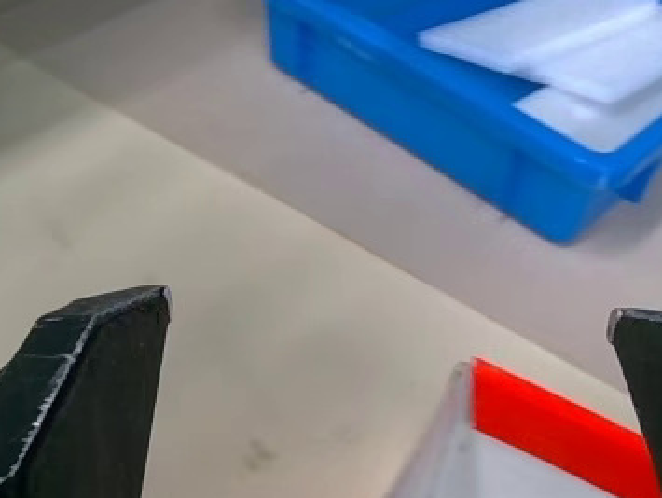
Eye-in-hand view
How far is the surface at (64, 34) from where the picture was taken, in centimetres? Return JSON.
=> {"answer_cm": 47}
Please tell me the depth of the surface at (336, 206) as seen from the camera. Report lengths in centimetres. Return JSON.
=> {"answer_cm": 36}
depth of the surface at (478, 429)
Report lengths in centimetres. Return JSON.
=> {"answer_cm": 22}
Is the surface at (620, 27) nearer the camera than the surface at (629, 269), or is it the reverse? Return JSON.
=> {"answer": "surface at (629, 269)"}
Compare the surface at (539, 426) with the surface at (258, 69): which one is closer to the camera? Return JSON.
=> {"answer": "surface at (539, 426)"}
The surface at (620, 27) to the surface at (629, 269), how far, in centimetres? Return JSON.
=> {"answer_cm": 19}
